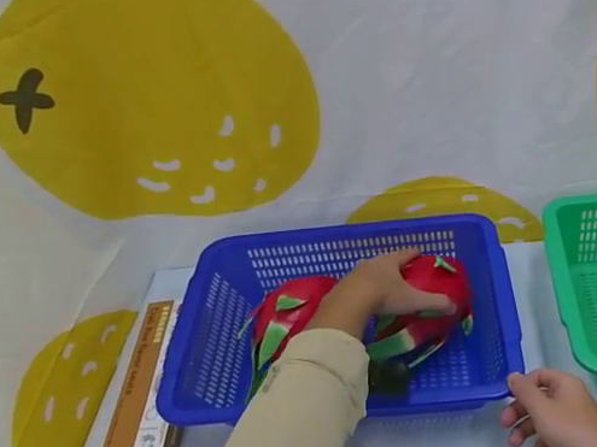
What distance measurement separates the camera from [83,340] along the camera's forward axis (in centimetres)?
70.3

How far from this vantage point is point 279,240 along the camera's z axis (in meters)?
0.70

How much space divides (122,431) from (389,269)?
0.35 meters

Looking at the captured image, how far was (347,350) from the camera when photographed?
1.337 feet

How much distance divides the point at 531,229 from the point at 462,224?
12.3 cm

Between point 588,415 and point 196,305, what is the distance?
419 millimetres

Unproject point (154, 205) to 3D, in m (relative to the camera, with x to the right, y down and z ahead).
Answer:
(-0.176, -0.022, 0.776)

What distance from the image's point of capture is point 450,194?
2.277 feet

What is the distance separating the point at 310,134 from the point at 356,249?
15.5cm

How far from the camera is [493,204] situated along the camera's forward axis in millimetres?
688

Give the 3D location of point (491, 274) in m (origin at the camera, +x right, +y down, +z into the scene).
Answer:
(0.204, 0.058, 0.572)

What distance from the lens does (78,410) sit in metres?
0.67

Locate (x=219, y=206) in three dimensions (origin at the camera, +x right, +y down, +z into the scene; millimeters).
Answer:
(-97, -22, 769)

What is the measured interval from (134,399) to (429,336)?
33.6 cm

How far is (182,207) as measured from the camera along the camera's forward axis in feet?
2.56

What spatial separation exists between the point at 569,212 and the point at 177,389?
479 mm

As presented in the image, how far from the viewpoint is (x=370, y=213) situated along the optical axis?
29.07 inches

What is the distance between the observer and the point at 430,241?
2.142 feet
